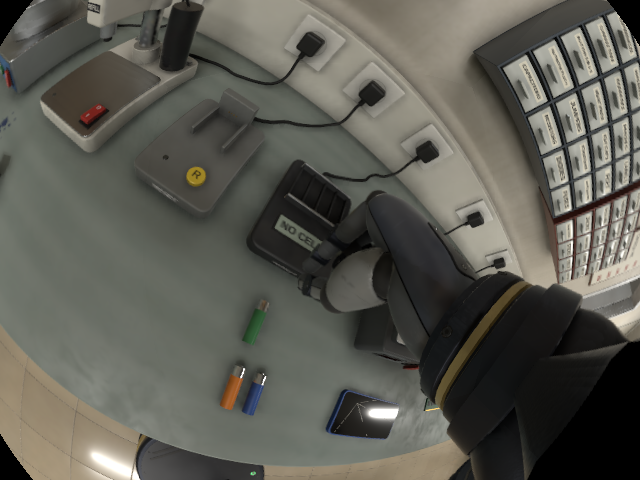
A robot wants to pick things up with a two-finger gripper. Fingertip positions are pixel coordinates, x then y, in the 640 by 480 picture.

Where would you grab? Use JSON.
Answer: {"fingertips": [[223, 412], [241, 357]]}

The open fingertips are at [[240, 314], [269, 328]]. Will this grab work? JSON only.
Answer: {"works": true}

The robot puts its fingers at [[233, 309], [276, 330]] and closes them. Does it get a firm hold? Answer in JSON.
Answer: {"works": true}

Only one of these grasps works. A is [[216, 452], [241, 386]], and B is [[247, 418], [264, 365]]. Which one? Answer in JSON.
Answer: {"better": "B", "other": "slips"}

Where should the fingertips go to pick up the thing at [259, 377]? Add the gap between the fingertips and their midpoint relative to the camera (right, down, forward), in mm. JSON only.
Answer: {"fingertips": [[241, 426], [267, 356]], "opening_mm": 90, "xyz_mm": [-71, 163, 196]}

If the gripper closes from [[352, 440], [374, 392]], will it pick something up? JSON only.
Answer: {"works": true}

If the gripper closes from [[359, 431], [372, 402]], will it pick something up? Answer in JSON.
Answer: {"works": false, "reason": "too_narrow"}

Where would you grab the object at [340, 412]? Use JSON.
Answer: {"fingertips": [[355, 442], [376, 391]]}

